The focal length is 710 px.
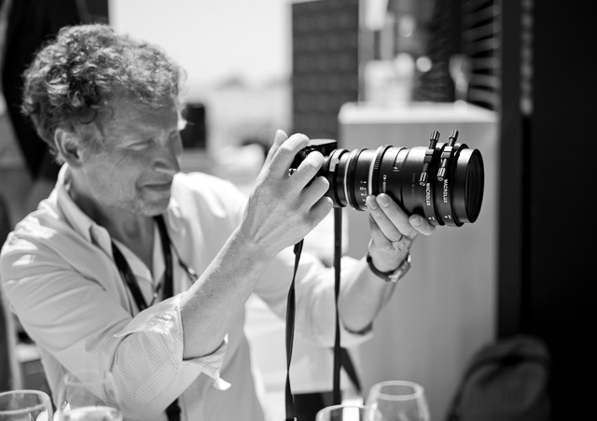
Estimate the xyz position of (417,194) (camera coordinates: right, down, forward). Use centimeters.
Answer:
(16, -2, 96)

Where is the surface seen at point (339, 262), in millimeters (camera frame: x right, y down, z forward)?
(65, 83, 1137)

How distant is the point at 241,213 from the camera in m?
1.41

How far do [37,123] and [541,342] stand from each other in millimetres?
1606

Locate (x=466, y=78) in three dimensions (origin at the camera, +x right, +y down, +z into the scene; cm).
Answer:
(78, -61, 330)

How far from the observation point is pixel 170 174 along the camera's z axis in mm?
1190

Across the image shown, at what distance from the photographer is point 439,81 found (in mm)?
4070

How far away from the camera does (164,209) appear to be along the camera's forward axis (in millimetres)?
1208

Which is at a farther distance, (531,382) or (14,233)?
(531,382)

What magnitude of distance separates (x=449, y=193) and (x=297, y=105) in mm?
5725

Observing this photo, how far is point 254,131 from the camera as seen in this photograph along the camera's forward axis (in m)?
7.94

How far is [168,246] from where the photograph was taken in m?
1.27

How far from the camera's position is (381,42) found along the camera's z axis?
3912mm

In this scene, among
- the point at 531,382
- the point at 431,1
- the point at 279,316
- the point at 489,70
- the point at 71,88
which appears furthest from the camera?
the point at 431,1

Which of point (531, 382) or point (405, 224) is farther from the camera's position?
point (531, 382)

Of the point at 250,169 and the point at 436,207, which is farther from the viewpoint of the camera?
the point at 250,169

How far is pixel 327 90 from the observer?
20.5 feet

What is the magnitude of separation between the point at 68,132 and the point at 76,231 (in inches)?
6.6

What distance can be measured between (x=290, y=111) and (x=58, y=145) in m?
5.76

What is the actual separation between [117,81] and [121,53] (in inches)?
2.1

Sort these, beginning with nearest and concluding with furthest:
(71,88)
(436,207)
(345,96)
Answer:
(436,207), (71,88), (345,96)

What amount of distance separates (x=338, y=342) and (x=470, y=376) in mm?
1096

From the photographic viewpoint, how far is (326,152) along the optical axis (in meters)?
1.06
